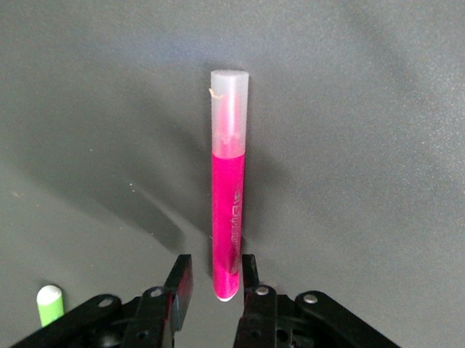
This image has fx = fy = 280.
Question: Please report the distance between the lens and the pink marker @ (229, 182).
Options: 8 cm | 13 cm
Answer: 13 cm

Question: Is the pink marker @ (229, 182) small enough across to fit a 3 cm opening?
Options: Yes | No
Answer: Yes

